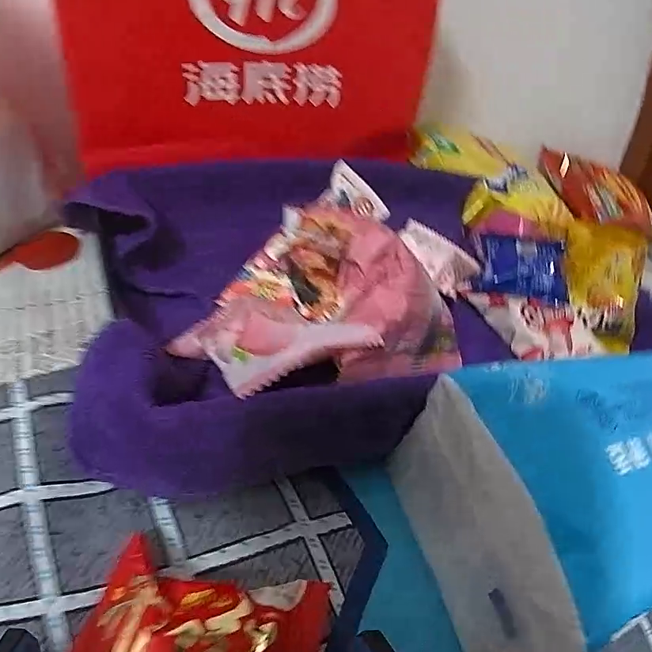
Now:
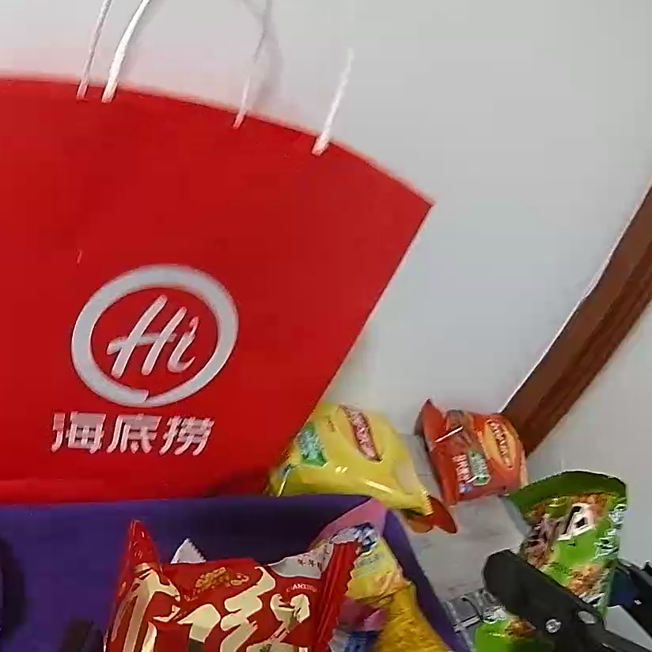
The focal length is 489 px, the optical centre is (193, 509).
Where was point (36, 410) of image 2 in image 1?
[167, 63]
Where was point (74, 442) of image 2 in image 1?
[210, 94]
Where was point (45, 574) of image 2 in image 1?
[200, 225]
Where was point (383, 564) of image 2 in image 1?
[546, 192]
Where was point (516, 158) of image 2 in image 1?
out of view
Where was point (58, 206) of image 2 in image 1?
out of view
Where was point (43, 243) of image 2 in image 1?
out of view
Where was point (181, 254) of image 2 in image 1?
out of view
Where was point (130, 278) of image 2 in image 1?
out of view
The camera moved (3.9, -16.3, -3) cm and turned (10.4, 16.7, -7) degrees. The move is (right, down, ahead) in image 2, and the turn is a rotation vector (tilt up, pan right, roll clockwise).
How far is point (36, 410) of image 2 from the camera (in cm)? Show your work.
In image 1: (167, 63)
Lens distortion: too large to triangulate
Estimated depth ≈ 24.8 cm
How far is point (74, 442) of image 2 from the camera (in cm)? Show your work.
In image 1: (210, 94)
Lens distortion: too large to triangulate
Estimated depth ≈ 27.5 cm
